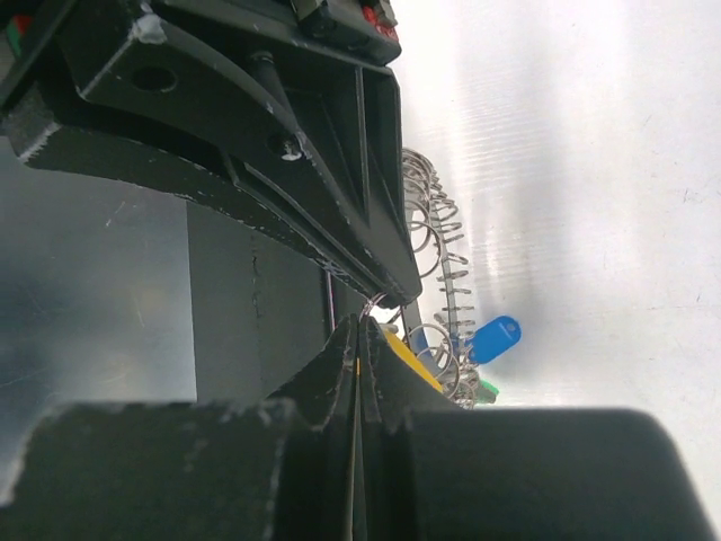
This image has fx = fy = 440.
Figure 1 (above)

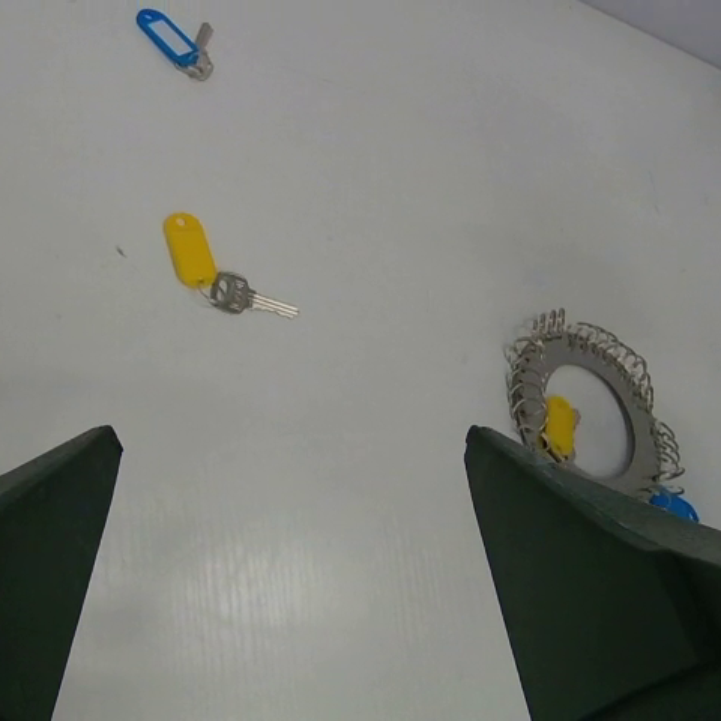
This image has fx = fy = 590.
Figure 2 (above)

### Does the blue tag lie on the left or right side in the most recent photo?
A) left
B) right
A

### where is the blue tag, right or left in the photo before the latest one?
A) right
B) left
A

